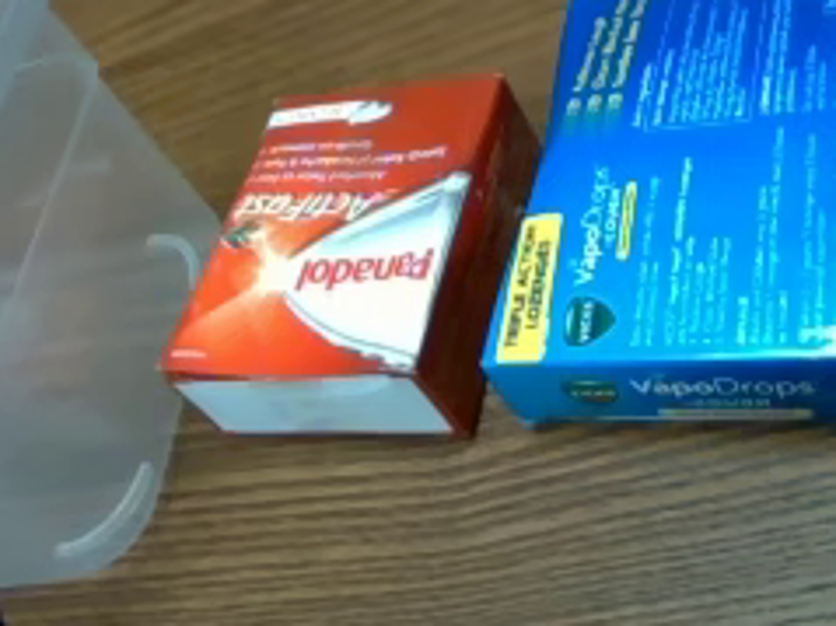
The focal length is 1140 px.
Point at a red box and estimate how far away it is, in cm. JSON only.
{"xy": [348, 288], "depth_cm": 25.8}
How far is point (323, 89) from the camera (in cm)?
35.7
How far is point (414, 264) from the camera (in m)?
0.255
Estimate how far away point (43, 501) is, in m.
0.251
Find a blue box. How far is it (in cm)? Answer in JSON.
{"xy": [704, 267], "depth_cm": 22.4}
